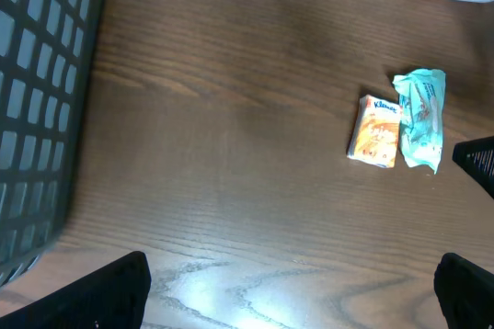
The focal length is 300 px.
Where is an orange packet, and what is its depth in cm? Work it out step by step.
Position in the image: (374, 141)
Edges: (369, 163), (384, 100)
Span in the image = √((384 - 369)² + (163 - 100)²) = 65 px
Actual span ≈ 7.2 cm
Distance = focal length × actual span / span in the image = 300 × 7.2 / 65 = 33.2 cm
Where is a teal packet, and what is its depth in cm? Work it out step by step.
Position in the image: (419, 85)
Edges: (419, 69), (419, 164)
Span in the image = 164 - 69 = 95 px
Actual span ≈ 11.3 cm
Distance = focal length × actual span / span in the image = 300 × 11.3 / 95 = 35.7 cm
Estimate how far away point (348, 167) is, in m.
0.361
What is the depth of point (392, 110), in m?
0.336
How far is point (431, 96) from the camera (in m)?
0.336
